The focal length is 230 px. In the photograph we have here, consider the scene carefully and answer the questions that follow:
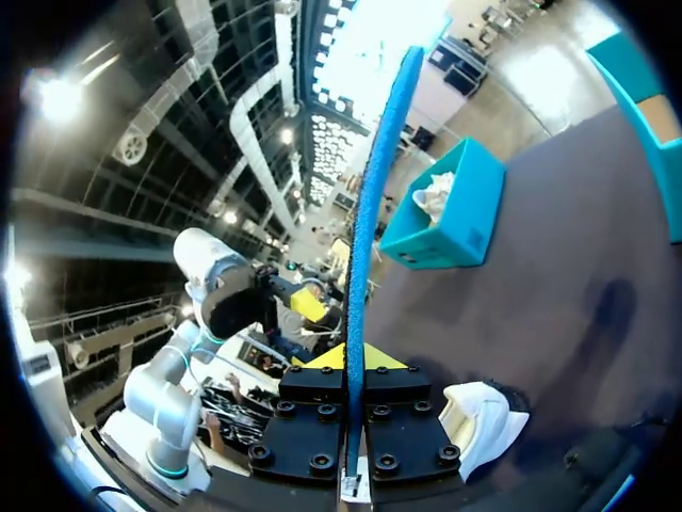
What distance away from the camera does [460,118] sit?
3.82 meters

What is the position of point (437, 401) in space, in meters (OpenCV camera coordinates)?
(0.149, 0.254, 0.334)

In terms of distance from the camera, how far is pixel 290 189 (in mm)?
6998

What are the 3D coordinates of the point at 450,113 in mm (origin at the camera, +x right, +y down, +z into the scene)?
(2343, -3697, 4330)

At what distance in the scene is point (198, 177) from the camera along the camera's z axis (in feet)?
14.78

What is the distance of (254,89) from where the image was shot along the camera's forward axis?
3.88 metres

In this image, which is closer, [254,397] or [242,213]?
[254,397]

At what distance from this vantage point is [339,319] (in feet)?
9.33

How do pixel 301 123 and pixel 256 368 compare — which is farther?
pixel 301 123

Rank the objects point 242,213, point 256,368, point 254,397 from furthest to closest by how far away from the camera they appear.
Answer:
1. point 242,213
2. point 256,368
3. point 254,397

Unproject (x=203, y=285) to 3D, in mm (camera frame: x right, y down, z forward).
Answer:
(-243, 36, 296)

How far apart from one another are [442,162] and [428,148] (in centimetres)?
551.6

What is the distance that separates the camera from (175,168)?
364.8cm

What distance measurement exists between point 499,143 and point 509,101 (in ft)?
3.32

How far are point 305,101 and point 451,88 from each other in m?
4.20

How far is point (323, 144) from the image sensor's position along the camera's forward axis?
6492mm

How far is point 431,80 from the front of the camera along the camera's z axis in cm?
381.7

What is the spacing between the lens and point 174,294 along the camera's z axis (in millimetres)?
4939

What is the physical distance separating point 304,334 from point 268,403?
1.34m

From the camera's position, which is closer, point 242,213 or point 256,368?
point 256,368

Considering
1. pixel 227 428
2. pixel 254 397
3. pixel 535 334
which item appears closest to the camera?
pixel 535 334

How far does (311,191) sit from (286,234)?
1660mm

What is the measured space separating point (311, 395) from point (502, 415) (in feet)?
0.79
